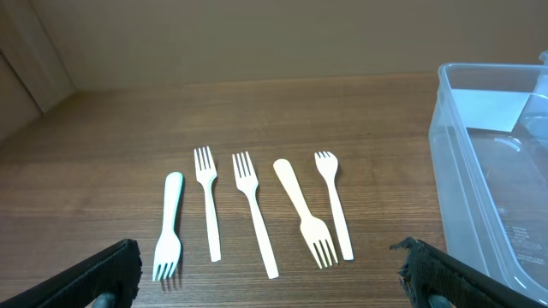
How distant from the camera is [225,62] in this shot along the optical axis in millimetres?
593

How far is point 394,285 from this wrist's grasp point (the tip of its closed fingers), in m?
0.19

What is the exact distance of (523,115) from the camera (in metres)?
0.36

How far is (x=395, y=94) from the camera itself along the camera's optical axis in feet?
1.67

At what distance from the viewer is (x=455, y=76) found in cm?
35.5

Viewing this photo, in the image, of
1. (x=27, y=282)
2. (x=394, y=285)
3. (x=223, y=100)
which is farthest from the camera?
(x=223, y=100)

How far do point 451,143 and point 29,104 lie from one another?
71.3 centimetres

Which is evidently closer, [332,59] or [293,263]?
[293,263]

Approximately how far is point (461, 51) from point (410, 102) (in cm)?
18.7

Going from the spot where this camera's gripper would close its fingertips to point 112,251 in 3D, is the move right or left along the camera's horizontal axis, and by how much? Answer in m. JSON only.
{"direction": "left", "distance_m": 0.047}

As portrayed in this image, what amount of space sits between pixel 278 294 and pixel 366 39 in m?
0.50

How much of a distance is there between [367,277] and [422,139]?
0.783 feet

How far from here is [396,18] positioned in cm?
51.7

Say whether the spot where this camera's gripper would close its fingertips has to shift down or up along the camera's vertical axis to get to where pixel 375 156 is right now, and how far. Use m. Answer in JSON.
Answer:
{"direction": "up", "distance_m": 0.031}

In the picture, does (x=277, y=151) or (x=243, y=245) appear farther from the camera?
(x=277, y=151)

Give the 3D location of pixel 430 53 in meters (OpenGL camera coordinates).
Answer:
(0.312, 0.204, -0.554)

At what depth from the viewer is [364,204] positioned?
0.31m

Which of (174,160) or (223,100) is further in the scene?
(223,100)

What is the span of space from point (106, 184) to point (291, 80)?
1.297 feet

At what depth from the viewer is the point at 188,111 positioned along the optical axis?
1.705 feet

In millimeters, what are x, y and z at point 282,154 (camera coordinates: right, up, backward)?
(10, 0, -395)

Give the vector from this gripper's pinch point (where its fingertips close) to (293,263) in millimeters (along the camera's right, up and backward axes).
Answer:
(18, -69, -167)

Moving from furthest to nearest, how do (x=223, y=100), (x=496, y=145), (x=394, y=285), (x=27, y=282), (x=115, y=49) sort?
(x=115, y=49), (x=223, y=100), (x=496, y=145), (x=27, y=282), (x=394, y=285)

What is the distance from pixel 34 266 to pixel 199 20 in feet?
1.54

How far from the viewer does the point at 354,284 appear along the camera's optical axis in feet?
0.79

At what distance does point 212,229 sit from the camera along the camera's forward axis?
30.0 centimetres

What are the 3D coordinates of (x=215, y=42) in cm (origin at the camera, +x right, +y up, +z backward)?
(-12.2, 23.0, -56.7)
